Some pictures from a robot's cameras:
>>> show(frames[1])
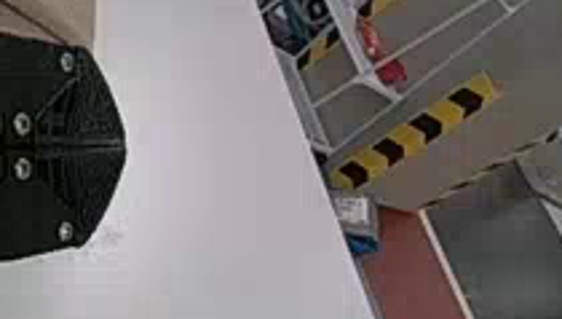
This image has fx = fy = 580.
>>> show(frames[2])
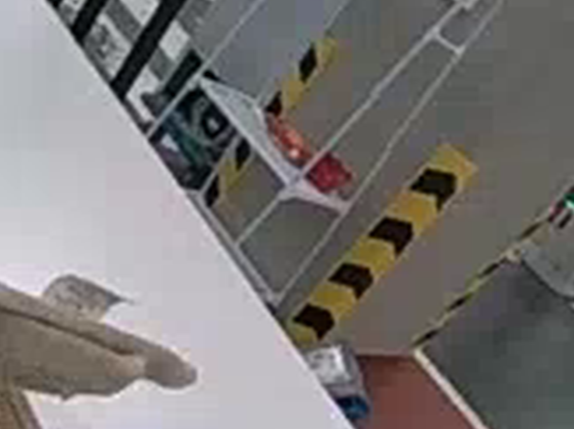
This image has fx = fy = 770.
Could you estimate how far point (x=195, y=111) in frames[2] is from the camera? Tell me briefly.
Approximately 2.91 metres.
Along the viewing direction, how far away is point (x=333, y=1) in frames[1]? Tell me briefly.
Point (x=333, y=1) in frames[1] sits about 2.31 metres away.
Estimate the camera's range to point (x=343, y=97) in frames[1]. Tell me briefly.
Its depth is about 2.56 metres.
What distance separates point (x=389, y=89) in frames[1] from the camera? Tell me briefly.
About 2.26 metres.
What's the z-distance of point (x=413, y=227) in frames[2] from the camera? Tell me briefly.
It's 2.32 metres away.
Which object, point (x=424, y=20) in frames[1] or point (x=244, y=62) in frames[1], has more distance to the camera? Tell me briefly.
Point (x=424, y=20) in frames[1] is the farther one.
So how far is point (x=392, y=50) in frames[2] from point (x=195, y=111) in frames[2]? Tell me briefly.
Around 0.83 metres, point to point.
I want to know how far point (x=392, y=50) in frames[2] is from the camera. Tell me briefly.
Its depth is about 2.42 metres.
